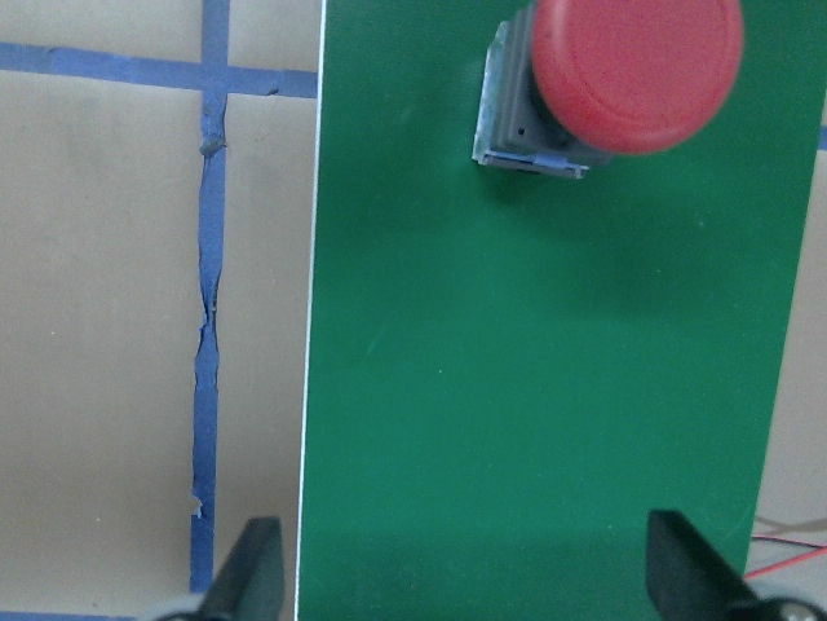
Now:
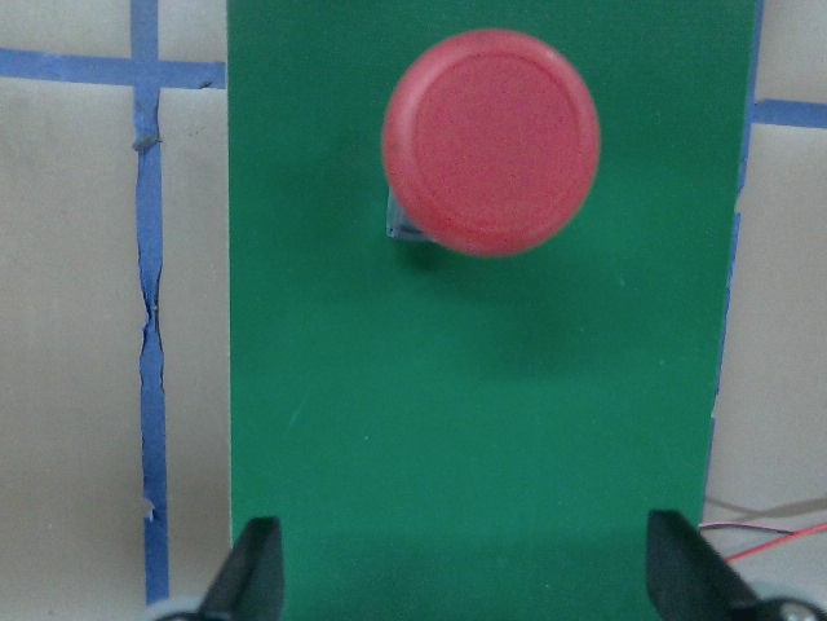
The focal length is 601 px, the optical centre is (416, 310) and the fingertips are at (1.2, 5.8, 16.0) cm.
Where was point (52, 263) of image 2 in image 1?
[113, 261]
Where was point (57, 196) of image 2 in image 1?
[121, 195]
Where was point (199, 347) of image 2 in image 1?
[254, 349]
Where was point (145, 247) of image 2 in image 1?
[206, 250]
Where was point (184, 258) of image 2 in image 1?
[244, 261]
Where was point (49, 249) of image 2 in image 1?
[111, 247]
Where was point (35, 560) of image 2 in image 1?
[81, 554]
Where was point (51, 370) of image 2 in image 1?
[106, 367]
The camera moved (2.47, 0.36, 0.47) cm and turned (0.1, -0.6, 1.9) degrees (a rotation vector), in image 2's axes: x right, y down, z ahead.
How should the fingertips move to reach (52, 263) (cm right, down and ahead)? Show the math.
Match in image 1: (113, 261)
Lens distortion: small
Corrected for the turn = (113, 261) rotated by (-0.1, 0.6, -1.9) degrees = (119, 272)
Parallax in x = 119 − 52 = 67 px
Pixels from centre = 119 − 416 = -297 px
Depth = (focal length × move right − pixels from centre × move ahead) / parallax = (601 × 2.47 − (-297) × 0.47) / 67 = (1484.47 − (-139.59)) / 67 = 1624.06 / 67 = 24.2 cm
Right of the camera = (x − centre x) × depth / focal length = (52 − 416) × 24.2 / 601 = -14.7 cm
Down from the camera = (y − centre y) × depth / focal length = (263 − 310) × 24.2 / 601 = -1.9 cm
From the fingertips = (right, down, depth) − fingertips = (-14.7, -1.9, 24.2) − (1.2, 5.8, 16.0) = (-15.9, -7.7, 8.2) cm
Would the fingertips close on that exact spot? no
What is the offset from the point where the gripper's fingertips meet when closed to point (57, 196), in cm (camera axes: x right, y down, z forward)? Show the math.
Match in image 1: (121, 195)
Lens distortion: small
Corrected for the turn = (121, 195) rotated by (-0.1, 0.6, -1.9) degrees = (125, 206)
Parallax in x = 125 − 57 = 68 px
Pixels from centre = 125 − 416 = -291 px
Depth = (focal length × move right − pixels from centre × move ahead) / parallax = (601 × 2.47 − (-291) × 0.47) / 68 = (1484.47 − (-136.77)) / 68 = 1621.24 / 68 = 23.8 cm
Right of the camera = (x − centre x) × depth / focal length = (57 − 416) × 23.8 / 601 = -14.2 cm
Down from the camera = (y − centre y) × depth / focal length = (196 − 310) × 23.8 / 601 = -4.5 cm
From the fingertips = (right, down, depth) − fingertips = (-14.2, -4.5, 23.8) − (1.2, 5.8, 16.0) = (-15.4, -10.3, 7.8) cm
Would the fingertips close on that exact spot? no
